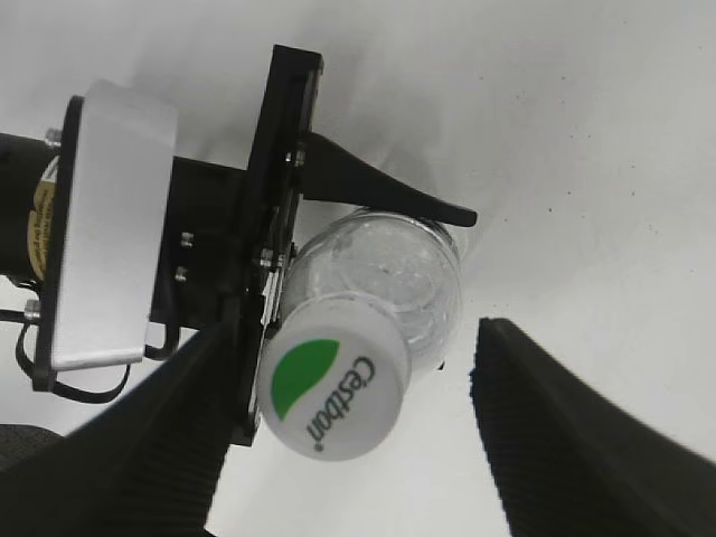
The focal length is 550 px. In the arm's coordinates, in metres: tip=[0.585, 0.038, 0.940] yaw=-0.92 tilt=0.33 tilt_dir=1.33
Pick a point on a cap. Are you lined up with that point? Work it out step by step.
Cap: pixel (331, 382)
Going straight down, the gripper lands at: (355, 363)
Offset right in the image: about -0.003 m
Offset up in the image: about -0.001 m
Image right, in the arm's axes = (cos(yaw), sin(yaw)) = (cos(-0.92), sin(-0.92)) = (0.606, -0.796)
Image up, in the arm's axes = (-sin(yaw), cos(yaw)) = (0.796, 0.606)
Move = offset right * image right + offset up * image up = -0.003 * (0.606, -0.796) + (-0.001) * (0.796, 0.606) = (-0.003, 0.002) m
Goal = tip + move = (0.585, 0.038) + (-0.003, 0.002) = (0.582, 0.040) m
Length of the move = sqrt((-0.003)^2 + 0.002^2) = 0.004 m
Lined up (within 0.02 m)? 0.004 < 0.02, so yes
